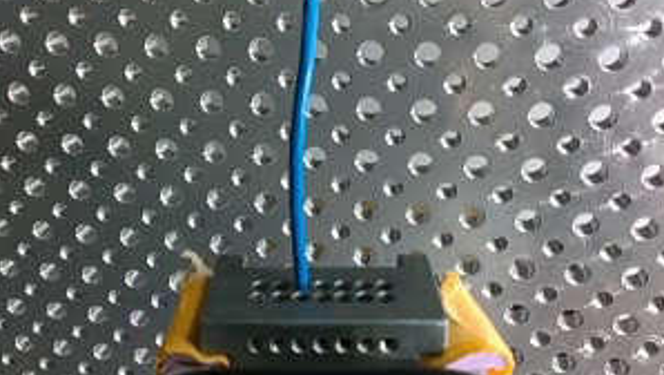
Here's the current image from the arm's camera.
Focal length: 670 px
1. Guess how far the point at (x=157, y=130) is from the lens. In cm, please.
26.1
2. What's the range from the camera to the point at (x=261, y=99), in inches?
9.9
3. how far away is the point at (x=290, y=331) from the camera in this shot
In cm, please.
10.6
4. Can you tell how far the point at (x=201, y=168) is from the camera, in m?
0.264
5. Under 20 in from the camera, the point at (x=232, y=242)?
Yes.
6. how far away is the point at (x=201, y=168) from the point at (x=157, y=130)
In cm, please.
2.3
